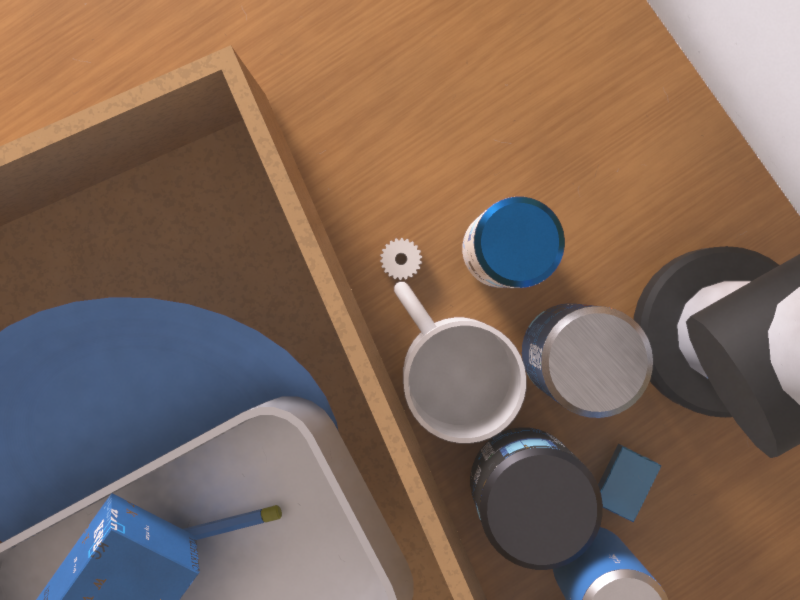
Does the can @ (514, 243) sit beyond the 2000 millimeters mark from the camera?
nope
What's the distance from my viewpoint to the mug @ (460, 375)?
Somewhere near 820 millimeters.
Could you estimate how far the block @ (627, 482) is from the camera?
Somewhere near 807 millimeters.
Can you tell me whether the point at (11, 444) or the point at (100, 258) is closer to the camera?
Going with the point at (11, 444).
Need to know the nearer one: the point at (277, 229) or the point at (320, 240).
I'd say the point at (320, 240).
